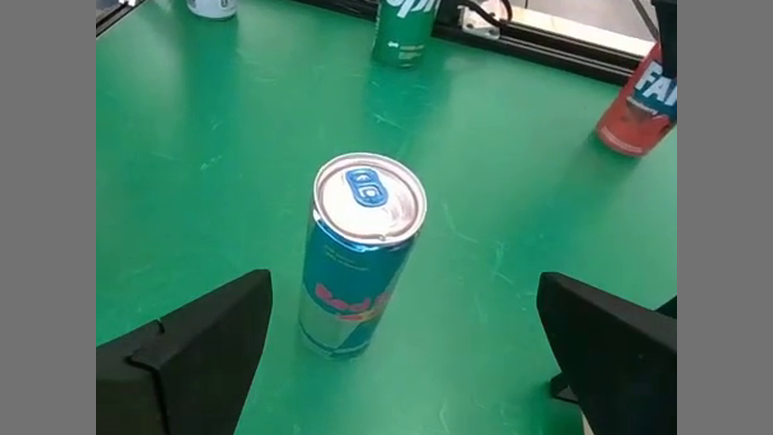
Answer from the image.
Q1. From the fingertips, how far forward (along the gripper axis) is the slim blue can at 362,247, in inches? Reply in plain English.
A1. It's 2.4 in.

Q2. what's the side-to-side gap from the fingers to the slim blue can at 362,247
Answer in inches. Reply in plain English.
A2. I'd say 0.5 in to the left.

